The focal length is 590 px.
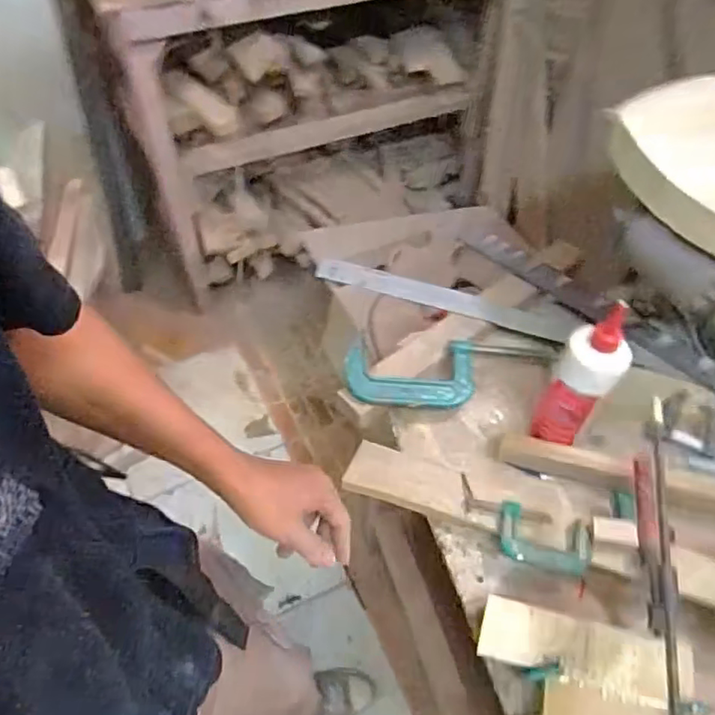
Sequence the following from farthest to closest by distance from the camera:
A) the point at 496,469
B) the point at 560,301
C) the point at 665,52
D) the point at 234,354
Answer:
1. the point at 234,354
2. the point at 665,52
3. the point at 560,301
4. the point at 496,469

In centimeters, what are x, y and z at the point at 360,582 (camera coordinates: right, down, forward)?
(0.7, 49.1, 129.2)

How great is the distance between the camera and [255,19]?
1.214m

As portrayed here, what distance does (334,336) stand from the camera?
1724mm

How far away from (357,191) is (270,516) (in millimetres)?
1461

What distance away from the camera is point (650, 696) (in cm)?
53.0

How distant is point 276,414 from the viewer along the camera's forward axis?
1588 millimetres

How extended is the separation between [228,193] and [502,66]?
31.39 inches

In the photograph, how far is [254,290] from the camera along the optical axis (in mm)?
1783

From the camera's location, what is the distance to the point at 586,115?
5.193 ft

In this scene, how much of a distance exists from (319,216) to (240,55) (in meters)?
0.460

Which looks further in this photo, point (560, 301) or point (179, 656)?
point (560, 301)

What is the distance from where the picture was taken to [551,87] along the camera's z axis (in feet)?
5.154

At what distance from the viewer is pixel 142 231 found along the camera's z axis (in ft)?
5.646

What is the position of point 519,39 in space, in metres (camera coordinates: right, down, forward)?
(0.411, -0.810, 1.507)

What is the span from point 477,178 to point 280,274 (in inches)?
26.38

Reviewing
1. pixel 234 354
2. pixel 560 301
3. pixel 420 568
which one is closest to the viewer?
pixel 560 301

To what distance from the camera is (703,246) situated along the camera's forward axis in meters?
0.599

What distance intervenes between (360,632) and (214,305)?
1009 millimetres

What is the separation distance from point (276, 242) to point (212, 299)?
283 mm

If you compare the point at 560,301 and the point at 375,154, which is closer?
the point at 560,301

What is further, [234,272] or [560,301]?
[234,272]

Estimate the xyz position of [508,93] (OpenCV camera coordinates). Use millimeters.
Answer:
(413, -722, 1619)
